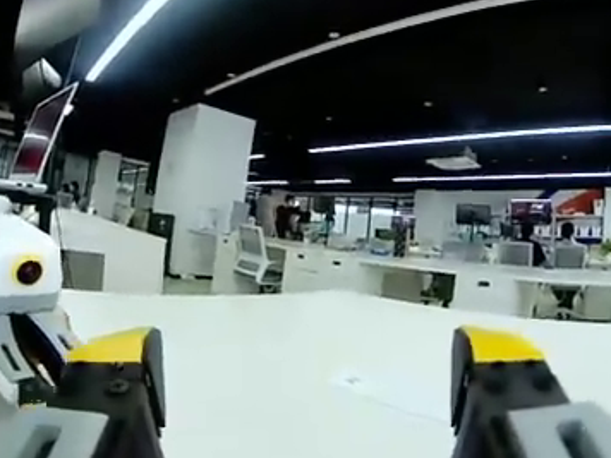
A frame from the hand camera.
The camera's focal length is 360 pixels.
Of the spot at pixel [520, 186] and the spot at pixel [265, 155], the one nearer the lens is the spot at pixel [520, 186].
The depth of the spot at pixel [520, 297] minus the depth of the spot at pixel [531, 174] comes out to -2.39 m.
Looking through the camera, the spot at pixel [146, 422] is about 0.07 m away.
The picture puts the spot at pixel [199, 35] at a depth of 3.15 m.
